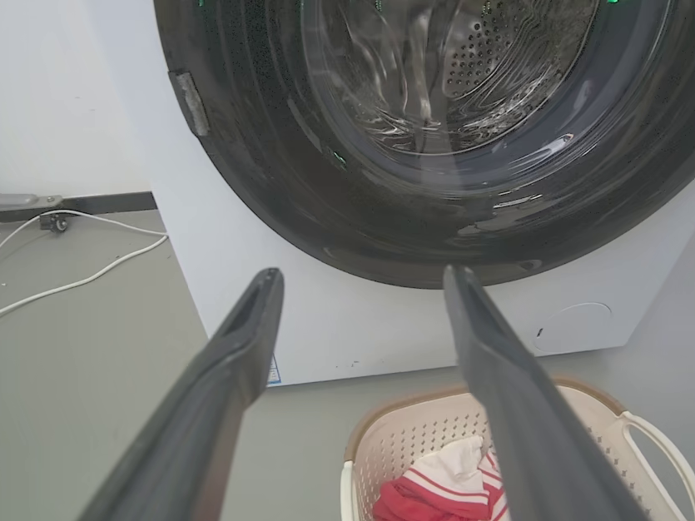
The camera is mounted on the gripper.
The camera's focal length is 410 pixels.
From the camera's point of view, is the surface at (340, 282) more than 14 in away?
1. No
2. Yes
2. Yes

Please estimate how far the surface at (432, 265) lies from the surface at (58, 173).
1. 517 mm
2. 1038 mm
2. 1038 mm

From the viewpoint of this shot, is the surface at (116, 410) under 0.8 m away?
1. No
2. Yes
2. Yes

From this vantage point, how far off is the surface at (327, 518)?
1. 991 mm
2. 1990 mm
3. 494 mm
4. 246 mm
3. 494 mm

